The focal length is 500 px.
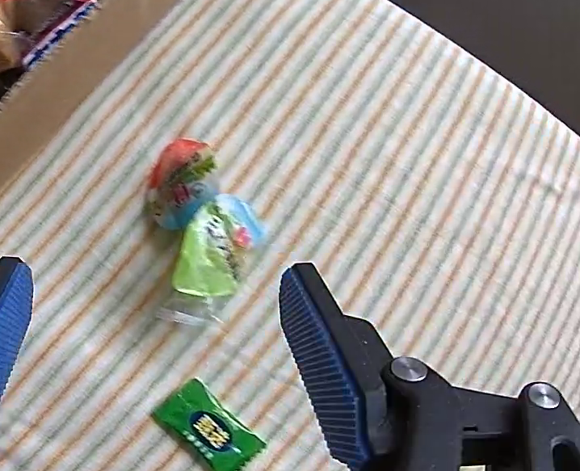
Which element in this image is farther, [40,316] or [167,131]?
[167,131]

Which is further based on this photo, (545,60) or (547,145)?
(545,60)

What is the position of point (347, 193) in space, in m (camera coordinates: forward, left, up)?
(0.244, -0.029, 0.020)

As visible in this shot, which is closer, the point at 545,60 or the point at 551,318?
the point at 551,318

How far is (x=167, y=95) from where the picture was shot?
9.52 inches

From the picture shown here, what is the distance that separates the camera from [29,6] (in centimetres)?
19.8

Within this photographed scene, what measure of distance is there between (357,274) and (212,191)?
0.268 feet

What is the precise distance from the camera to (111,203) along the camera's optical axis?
0.749ft

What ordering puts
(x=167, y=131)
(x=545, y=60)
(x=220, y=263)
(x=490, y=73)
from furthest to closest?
(x=545, y=60) → (x=490, y=73) → (x=167, y=131) → (x=220, y=263)

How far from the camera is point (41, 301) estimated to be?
0.703 feet

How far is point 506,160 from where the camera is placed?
25.8 centimetres

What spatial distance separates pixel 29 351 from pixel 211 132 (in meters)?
0.14

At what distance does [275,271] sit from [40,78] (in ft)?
0.45

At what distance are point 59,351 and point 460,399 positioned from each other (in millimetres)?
192

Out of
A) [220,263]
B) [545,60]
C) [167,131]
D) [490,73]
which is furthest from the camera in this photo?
[545,60]

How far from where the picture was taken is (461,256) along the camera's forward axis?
0.25 metres

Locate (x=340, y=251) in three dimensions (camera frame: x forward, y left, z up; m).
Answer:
(0.239, -0.025, -0.008)

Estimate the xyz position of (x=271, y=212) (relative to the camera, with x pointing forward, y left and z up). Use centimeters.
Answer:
(23.8, 0.9, 1.1)

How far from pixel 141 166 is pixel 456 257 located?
0.17 metres

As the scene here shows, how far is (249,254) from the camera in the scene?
0.762 ft

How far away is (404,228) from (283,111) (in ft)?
0.28

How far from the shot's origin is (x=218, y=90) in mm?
246

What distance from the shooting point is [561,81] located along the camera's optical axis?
66.5cm
